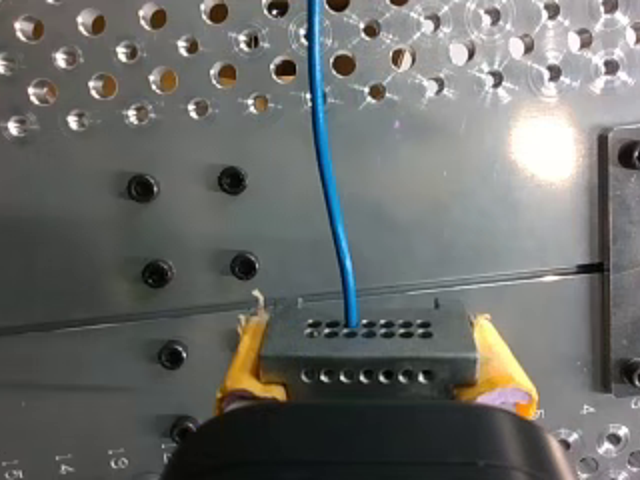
(1) Which is nearer in depth, the grey connector at (369, 349) or point (459, 127)?
Options: point (459, 127) | the grey connector at (369, 349)
Solution: the grey connector at (369, 349)
(2) What's the range from the camera to point (201, 289)?
Options: 0.41m | 0.22m
Solution: 0.22m
(3) Find the real distance, not the image one, between point (605, 103) and the grey connector at (369, 349).
Options: 0.15m | 0.09m | 0.37m | 0.23m
Solution: 0.15m
(4) Does point (55, 429) lie beyond 0.5m of the camera?
Options: No | Yes
Solution: No
(5) Tell me the distance from the camera to point (77, 153).
Options: 0.21m | 0.10m
Solution: 0.21m
(6) How far are point (55, 429) and point (541, 119) from each other?
Options: 0.11m | 0.21m
Solution: 0.21m
(7) Check whether the distance from the camera to point (605, 103) is below 0.4m.
Options: Yes | No
Solution: Yes
(8) Depth of point (171, 251) from the viewer?
Options: 0.45m | 0.05m | 0.10m | 0.22m
Solution: 0.22m
